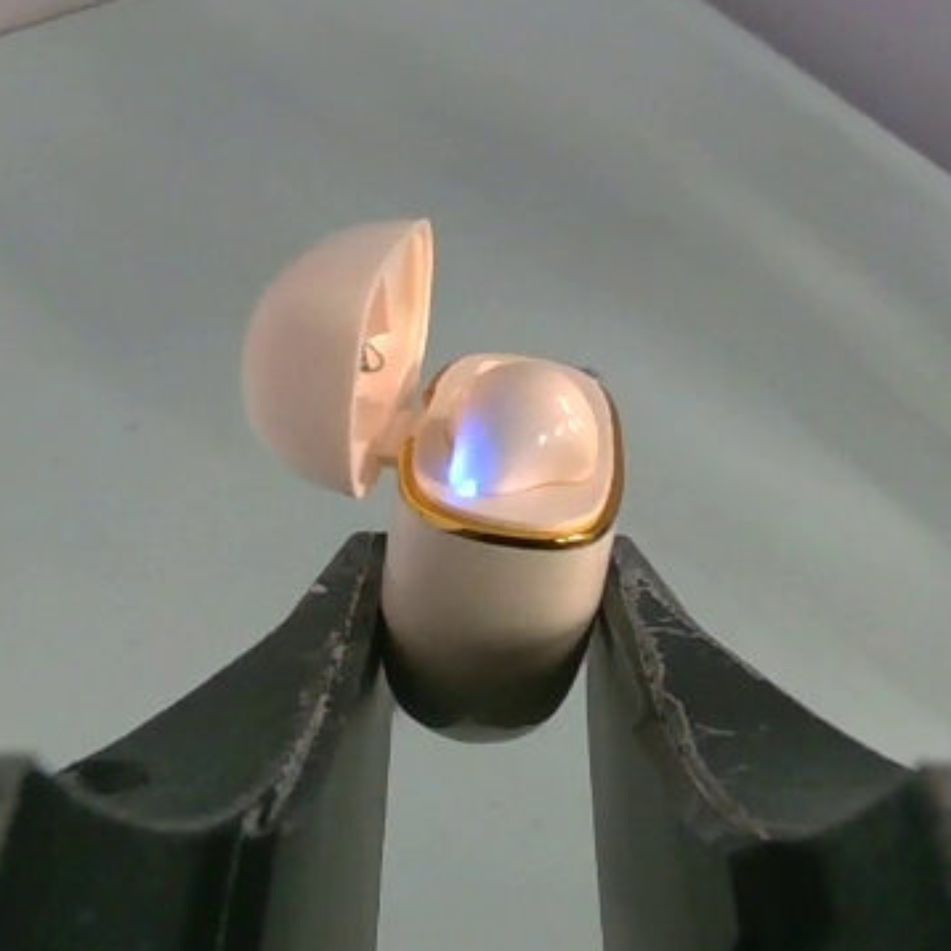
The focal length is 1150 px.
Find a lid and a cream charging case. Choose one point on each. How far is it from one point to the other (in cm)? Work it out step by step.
Lid: at (336, 333), depth ≈ 10.7 cm
Cream charging case: at (500, 439), depth ≈ 11.0 cm
Gap in the image plane ≈ 1.8 cm
Depth gap = 11.0 - 10.7 = 0.3 cm
Total distance = sqrt(gap in the image plane^2 + depth gap^2) = sqrt(1.8^2 + 0.3^2) = 1.8 cm
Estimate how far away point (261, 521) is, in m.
0.48
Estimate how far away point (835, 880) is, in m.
0.04
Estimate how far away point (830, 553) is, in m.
0.56
